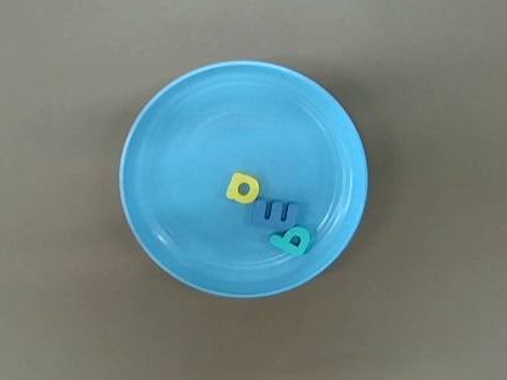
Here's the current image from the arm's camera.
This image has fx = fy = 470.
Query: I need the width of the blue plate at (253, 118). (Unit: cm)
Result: Around 19.5 centimetres.
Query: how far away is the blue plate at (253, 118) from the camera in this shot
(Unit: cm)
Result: Around 37.3 centimetres.
